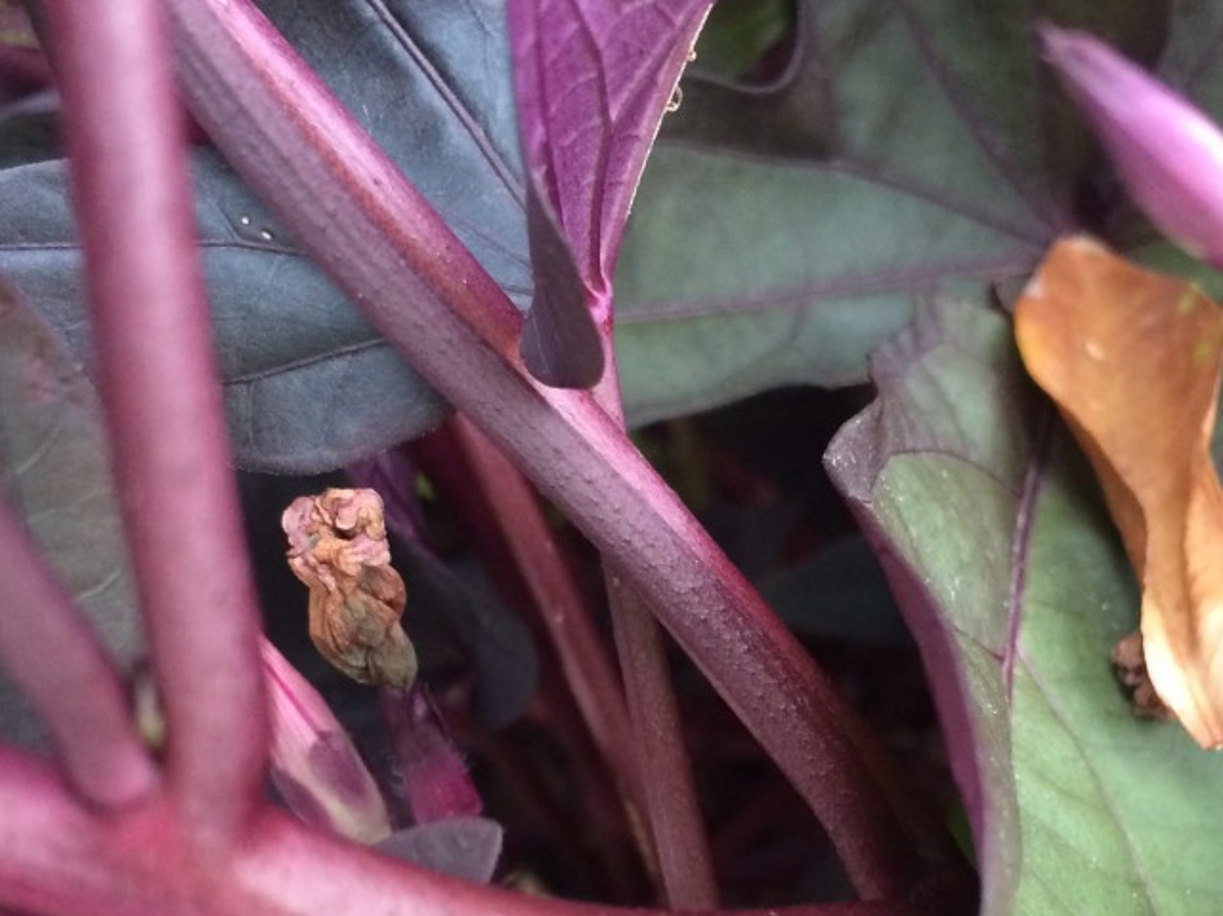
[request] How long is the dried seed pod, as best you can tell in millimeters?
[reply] Approximately 14 mm.
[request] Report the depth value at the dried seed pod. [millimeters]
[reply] Close to 141 mm.
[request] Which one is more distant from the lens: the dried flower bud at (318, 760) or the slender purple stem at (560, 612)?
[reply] The slender purple stem sits farther back.
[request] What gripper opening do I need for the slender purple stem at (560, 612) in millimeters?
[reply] It's about 4 mm across.
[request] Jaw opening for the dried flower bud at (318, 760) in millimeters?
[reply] Approximately 6 mm.
